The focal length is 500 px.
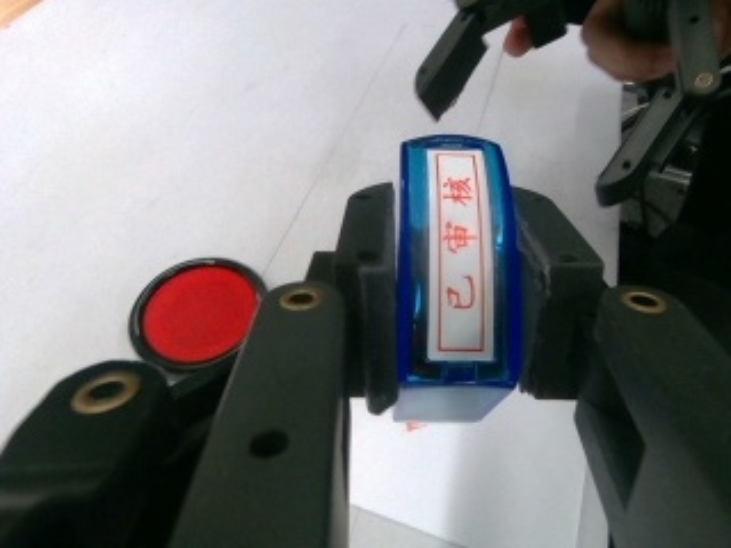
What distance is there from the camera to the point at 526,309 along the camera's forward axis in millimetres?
91

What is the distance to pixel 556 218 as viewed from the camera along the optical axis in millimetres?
99

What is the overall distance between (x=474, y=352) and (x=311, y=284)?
33 mm

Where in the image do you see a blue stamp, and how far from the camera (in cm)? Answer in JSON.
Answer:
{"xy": [458, 275], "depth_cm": 9.5}

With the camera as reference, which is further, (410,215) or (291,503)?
(410,215)

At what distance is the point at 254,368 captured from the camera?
66mm

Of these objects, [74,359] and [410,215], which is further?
[74,359]

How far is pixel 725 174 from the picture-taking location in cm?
36.7

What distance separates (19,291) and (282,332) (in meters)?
0.27

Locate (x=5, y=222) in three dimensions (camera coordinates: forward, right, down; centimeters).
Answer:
(30.7, -21.0, -3.0)

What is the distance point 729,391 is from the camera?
0.06m

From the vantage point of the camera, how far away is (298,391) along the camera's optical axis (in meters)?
0.06

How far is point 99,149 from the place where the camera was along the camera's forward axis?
0.34 m

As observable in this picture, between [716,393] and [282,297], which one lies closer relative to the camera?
[716,393]

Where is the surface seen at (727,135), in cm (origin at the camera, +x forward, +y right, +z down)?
(34.2, 26.9, -10.3)

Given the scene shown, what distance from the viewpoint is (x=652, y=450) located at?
0.190 feet

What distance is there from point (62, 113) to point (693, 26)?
0.39m

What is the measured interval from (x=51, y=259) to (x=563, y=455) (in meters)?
0.29
